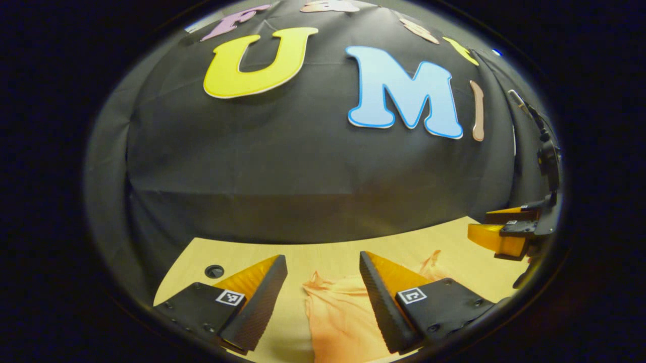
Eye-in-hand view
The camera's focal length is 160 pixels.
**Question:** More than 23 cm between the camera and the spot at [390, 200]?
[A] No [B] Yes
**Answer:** [B] Yes

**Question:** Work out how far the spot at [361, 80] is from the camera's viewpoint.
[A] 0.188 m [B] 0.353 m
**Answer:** [B] 0.353 m

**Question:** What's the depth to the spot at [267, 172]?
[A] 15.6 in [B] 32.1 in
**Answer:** [A] 15.6 in

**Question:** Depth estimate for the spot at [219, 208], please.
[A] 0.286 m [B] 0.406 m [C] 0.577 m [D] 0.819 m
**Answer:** [B] 0.406 m

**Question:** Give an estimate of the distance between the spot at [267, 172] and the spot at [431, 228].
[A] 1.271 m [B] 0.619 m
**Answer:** [B] 0.619 m

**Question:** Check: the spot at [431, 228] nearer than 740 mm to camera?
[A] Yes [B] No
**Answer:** [A] Yes

